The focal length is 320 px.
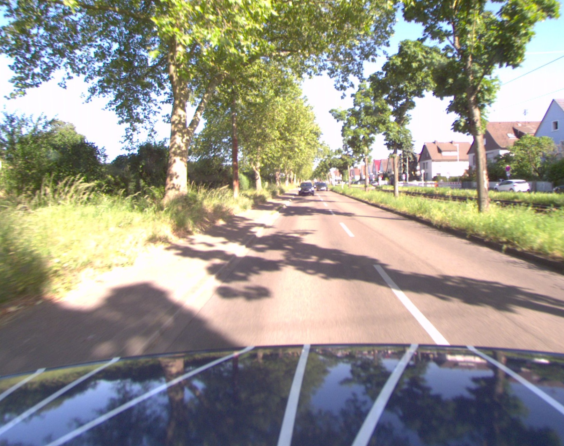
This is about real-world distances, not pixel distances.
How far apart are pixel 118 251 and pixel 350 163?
34.4m

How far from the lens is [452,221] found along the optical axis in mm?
9093

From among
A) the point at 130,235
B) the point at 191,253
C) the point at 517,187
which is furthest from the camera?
the point at 517,187

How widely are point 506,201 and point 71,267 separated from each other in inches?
922

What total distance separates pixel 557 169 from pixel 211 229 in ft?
115

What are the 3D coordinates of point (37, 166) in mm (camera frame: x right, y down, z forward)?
(-9082, -2191, 12548)

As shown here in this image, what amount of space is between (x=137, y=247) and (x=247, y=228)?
4.81 m

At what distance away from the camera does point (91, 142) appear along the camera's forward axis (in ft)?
54.0

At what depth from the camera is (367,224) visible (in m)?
12.0

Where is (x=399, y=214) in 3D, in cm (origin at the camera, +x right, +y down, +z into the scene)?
(532, -41, 1397)

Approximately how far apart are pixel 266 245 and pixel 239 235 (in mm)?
1673

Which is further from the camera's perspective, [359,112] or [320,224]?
[359,112]

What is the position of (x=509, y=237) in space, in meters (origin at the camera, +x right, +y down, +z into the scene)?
(4.77, 0.30, 6.35)

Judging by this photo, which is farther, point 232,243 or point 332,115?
point 332,115

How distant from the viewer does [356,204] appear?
2220cm

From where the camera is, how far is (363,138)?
1024 inches

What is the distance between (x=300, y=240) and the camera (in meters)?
9.31

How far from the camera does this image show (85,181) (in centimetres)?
1551

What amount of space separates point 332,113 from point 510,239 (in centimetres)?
2308

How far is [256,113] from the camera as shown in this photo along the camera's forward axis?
87.7 ft

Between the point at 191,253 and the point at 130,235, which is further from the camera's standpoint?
the point at 130,235

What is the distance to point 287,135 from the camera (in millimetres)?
28046

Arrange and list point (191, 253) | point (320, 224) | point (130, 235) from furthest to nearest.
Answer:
point (320, 224)
point (130, 235)
point (191, 253)
